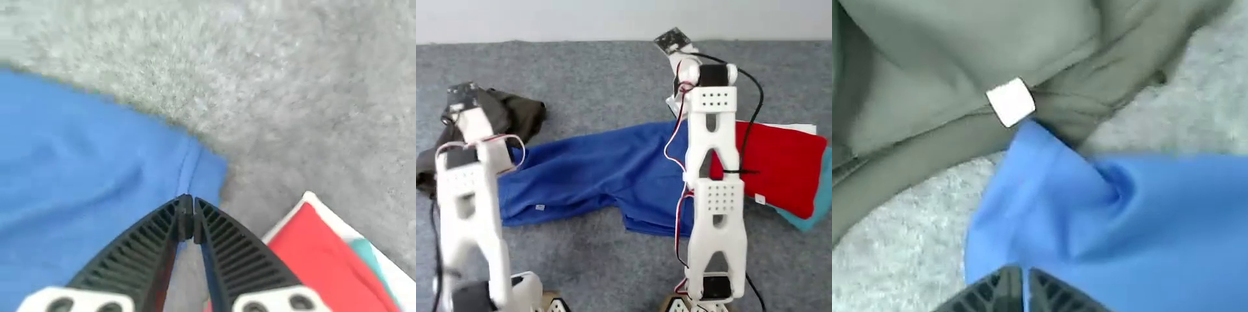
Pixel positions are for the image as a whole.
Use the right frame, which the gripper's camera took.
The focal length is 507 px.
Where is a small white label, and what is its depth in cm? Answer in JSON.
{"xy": [1010, 103], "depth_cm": 16.9}
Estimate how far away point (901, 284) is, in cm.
19.3
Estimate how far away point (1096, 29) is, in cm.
16.4
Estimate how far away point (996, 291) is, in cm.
11.5
